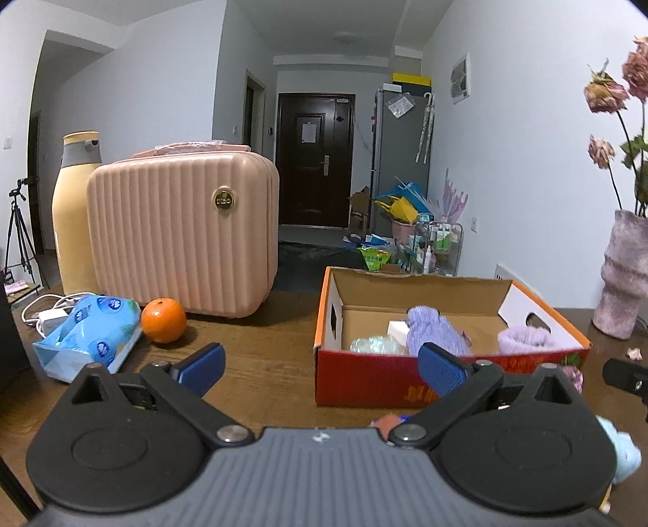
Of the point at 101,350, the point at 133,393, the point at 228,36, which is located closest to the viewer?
the point at 133,393

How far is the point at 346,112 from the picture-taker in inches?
165.29

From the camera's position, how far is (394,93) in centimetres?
251.4

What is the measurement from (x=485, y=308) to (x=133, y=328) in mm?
542

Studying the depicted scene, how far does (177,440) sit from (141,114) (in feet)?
10.490

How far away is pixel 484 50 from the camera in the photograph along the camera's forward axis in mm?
1284

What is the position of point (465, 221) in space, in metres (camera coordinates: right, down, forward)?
(0.941, -0.322, 1.826)

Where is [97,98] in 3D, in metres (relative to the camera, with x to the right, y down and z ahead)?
(-2.444, -1.871, 2.194)

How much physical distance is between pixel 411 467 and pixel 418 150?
9.989 feet

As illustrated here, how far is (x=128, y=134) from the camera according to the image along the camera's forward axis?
2.331 metres

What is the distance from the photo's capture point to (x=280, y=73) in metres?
3.998

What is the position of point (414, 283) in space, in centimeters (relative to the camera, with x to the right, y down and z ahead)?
(14.6, 1.9, 46.6)

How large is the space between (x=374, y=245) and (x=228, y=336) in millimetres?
2514

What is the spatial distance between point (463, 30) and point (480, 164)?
113.6 centimetres

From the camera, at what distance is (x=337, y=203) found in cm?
471.0

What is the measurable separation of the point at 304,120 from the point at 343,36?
1.540m

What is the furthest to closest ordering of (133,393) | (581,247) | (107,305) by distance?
(581,247) → (107,305) → (133,393)

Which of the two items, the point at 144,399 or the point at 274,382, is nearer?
the point at 144,399

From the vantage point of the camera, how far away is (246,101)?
10.724 ft

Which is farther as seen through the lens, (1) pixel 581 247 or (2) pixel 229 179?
(1) pixel 581 247

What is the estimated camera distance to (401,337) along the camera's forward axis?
15.27 inches

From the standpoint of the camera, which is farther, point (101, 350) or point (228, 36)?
point (228, 36)

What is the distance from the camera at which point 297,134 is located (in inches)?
171.91
